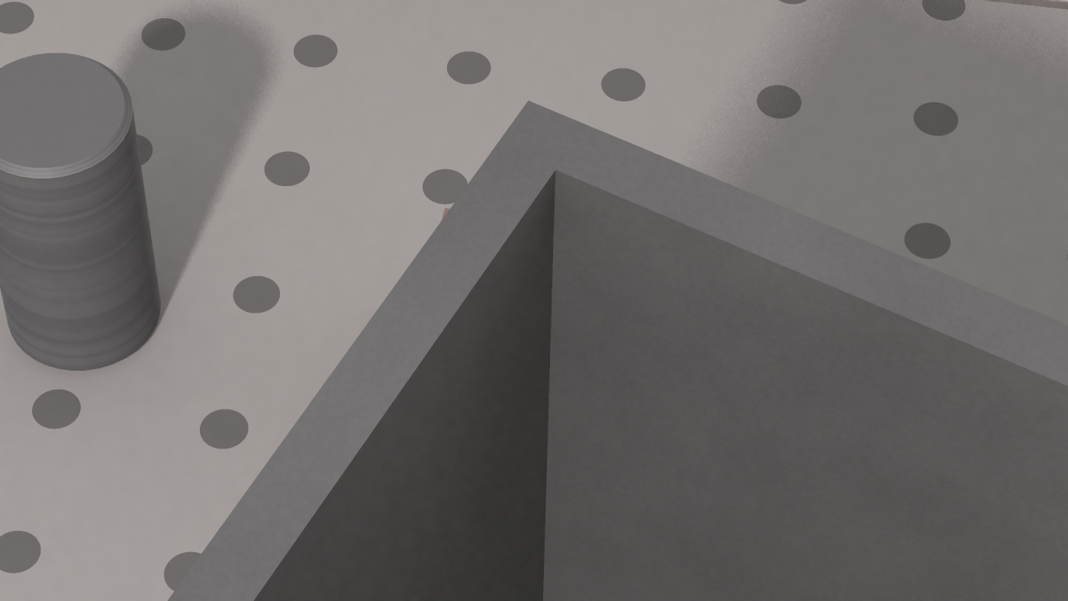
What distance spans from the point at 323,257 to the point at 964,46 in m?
0.148

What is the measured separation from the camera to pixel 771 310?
0.391 m

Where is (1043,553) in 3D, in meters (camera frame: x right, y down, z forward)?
(0.069, 0.034, 0.401)

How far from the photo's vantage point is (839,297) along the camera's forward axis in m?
0.382

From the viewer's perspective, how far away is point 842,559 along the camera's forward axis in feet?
1.399

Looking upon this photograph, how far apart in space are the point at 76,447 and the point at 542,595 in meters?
0.132

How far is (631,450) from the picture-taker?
0.433 m

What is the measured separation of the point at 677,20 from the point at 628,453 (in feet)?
0.737

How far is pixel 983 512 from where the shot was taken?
40.1 cm

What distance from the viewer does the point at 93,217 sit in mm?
547

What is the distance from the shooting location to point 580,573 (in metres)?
0.467

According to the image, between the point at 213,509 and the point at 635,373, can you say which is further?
the point at 213,509

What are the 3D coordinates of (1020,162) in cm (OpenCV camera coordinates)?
(10.2, -2.9, 61.9)

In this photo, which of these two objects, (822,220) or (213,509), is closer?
(213,509)

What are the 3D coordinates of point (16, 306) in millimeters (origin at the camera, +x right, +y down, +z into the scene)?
(-100, 1, 572)

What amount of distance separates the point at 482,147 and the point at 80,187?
108 mm

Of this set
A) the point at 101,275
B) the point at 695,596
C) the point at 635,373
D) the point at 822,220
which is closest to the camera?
the point at 635,373

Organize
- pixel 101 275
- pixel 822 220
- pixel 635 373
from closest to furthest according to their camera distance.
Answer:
pixel 635 373 → pixel 101 275 → pixel 822 220

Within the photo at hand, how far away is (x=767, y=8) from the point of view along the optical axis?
2.115 ft

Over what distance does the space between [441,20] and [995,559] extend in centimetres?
26.6

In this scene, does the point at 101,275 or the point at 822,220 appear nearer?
the point at 101,275

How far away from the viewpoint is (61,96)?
1.787 feet

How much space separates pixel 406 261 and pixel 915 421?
0.729 ft
